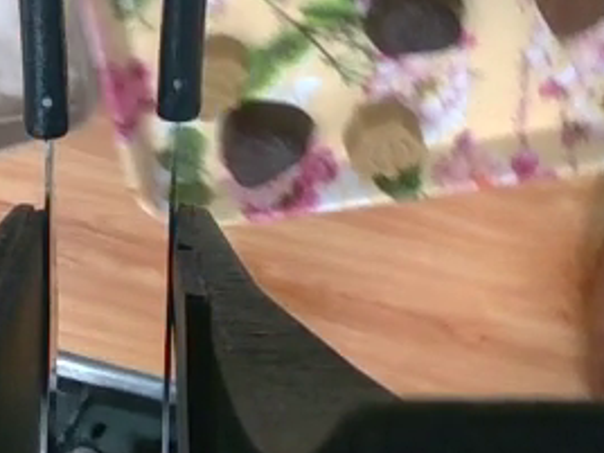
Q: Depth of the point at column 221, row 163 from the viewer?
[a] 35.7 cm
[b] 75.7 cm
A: [a] 35.7 cm
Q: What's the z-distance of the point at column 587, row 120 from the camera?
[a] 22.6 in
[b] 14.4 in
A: [b] 14.4 in
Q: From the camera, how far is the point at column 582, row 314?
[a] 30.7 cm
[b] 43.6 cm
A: [b] 43.6 cm
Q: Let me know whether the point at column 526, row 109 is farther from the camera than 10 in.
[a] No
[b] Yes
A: [b] Yes
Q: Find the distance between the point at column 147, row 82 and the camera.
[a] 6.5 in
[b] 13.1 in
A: [b] 13.1 in
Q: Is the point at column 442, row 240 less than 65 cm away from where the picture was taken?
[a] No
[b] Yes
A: [b] Yes
